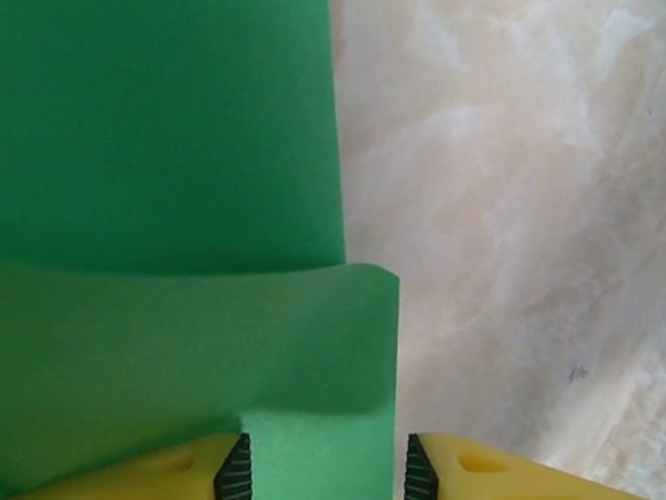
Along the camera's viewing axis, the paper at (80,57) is 5.7 centimetres out.
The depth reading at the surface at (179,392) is 8.1 centimetres.
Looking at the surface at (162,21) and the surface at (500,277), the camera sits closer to the surface at (162,21).
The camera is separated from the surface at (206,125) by 6.9 centimetres.
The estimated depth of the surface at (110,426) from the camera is 7.5 centimetres.
